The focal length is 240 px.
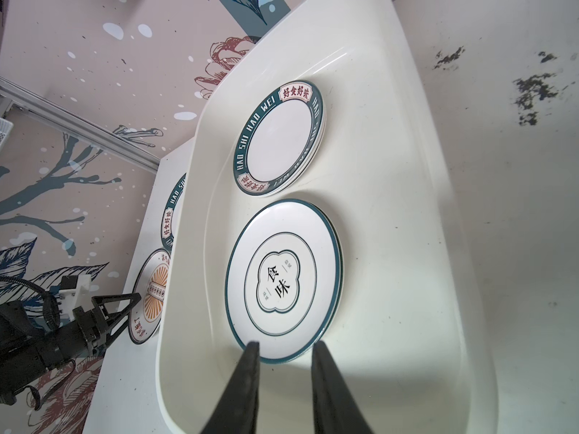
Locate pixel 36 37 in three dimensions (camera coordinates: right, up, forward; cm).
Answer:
(-49.4, 32.8, 46.0)

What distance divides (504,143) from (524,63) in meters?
0.074

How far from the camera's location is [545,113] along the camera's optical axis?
20.0cm

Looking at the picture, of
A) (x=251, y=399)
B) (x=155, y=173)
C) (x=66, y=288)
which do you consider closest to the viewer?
(x=251, y=399)

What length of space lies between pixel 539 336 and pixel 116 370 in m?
0.707

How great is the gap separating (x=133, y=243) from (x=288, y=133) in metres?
0.644

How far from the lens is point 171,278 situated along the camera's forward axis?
0.322m

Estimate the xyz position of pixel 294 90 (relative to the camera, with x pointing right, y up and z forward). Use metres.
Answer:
(0.008, 0.184, 0.377)

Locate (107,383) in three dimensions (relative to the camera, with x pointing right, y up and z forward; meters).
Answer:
(-0.408, -0.348, 0.541)

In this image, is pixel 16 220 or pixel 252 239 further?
pixel 16 220

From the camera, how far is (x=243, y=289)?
332mm

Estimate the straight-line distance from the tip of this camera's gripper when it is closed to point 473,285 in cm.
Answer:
10.2

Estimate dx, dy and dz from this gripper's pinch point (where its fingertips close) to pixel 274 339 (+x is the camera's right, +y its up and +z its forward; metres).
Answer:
(-0.015, -0.080, 0.180)

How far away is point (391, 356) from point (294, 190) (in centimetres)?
21.3

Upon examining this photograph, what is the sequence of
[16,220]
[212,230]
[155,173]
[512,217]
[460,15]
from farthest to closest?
[155,173], [16,220], [212,230], [460,15], [512,217]

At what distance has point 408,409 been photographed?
0.191 meters

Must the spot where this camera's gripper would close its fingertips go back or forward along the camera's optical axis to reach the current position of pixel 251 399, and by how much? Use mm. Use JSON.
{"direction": "back", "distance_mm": 24}

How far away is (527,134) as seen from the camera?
203 mm

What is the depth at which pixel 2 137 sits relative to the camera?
50.7cm

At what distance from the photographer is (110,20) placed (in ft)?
1.391

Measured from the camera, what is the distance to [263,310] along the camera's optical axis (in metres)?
0.303

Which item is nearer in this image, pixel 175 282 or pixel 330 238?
pixel 330 238

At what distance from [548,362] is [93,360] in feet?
2.864

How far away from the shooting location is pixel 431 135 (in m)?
0.157

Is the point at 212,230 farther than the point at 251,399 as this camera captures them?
Yes

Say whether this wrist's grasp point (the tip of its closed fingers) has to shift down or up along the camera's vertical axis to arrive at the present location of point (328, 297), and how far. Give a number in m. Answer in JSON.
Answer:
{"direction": "down", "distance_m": 0.025}

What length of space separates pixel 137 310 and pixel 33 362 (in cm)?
17.6
